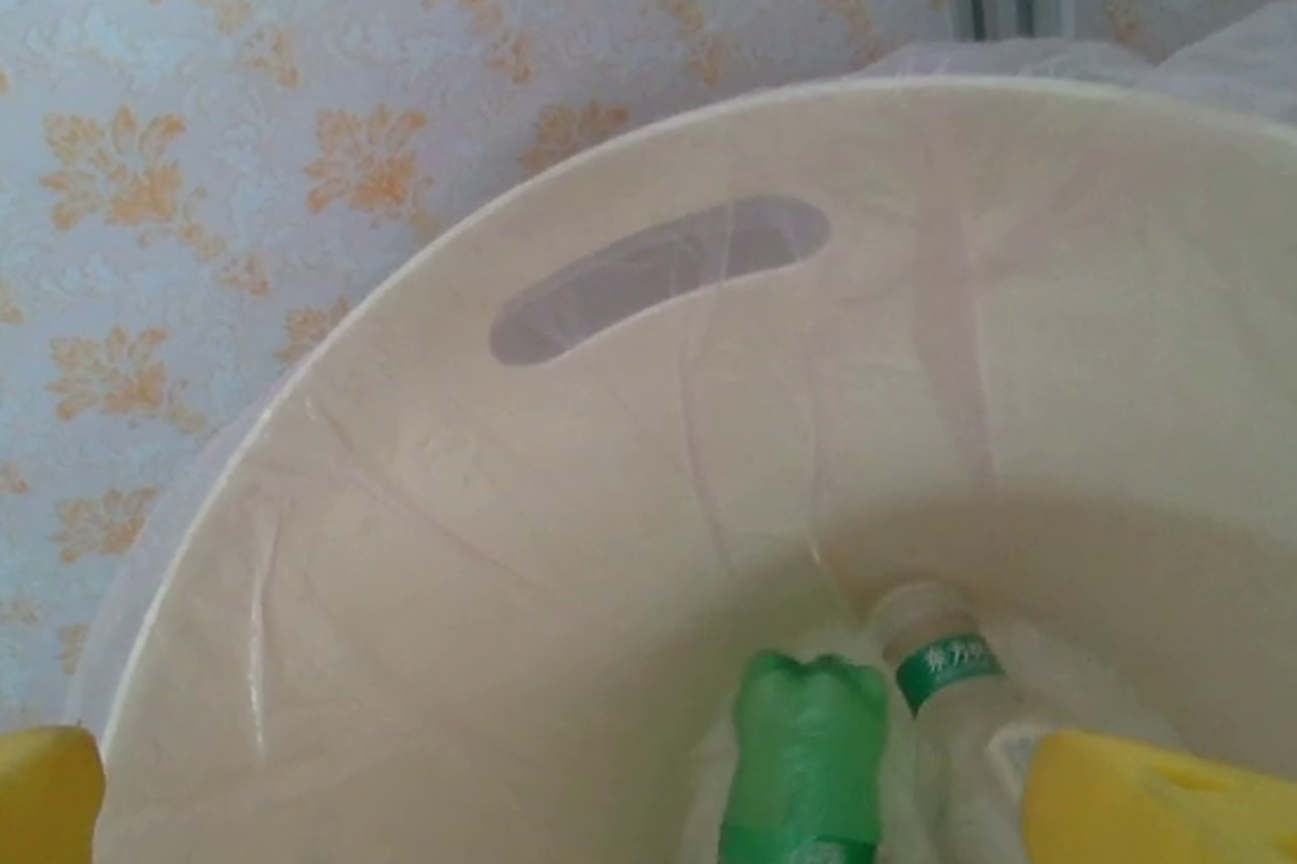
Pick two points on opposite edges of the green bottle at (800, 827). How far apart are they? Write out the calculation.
Real size ≈ 5.8 cm
Opposite edges: (724, 823), (879, 832)
Apparent size = √((879 − 724)² + (832 − 823)²) = 155 px
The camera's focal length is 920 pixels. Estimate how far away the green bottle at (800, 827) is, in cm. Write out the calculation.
Depth = focal length × real size / apparent size = 920 × 5.8 / 155 = 34.4 cm
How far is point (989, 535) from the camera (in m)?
0.319
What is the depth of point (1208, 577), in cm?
24.2
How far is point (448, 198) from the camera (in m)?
0.400
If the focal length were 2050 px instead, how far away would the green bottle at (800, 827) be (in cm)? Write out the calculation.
Depth = focal length × real size / apparent size = 2050 × 5.8 / 155 = 76.7 cm
